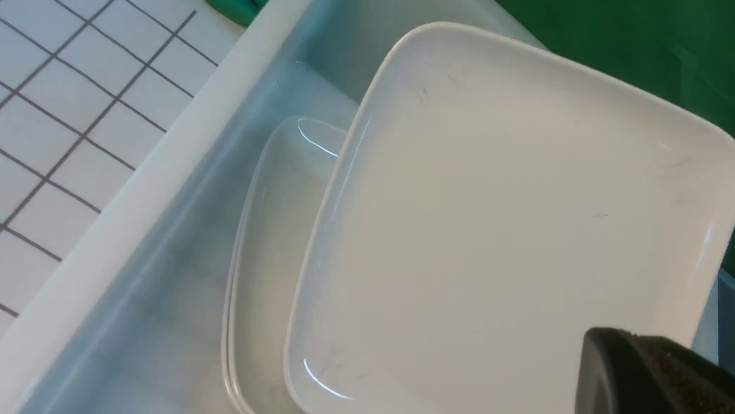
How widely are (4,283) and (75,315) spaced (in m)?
0.153

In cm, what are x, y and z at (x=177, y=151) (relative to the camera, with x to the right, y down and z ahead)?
(-8.9, -2.6, 30.5)

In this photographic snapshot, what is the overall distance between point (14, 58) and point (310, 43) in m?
0.216

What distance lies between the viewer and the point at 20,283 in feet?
1.240

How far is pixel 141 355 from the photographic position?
1.279 ft

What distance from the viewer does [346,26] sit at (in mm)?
525

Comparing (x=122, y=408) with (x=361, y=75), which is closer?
(x=122, y=408)

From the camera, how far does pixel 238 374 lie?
38.8 cm

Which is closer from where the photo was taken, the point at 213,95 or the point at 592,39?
the point at 213,95

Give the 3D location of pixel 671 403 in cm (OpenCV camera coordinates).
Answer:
(4.5, 2.9, 9.1)

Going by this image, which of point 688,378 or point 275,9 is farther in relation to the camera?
point 275,9

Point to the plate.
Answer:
[506, 232]

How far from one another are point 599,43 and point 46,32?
1.342ft

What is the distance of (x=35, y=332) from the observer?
0.242m

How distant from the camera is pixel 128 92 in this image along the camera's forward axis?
1.532 ft

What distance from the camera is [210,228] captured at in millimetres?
449

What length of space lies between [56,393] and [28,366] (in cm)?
13.7

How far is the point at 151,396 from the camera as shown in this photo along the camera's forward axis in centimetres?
38.3
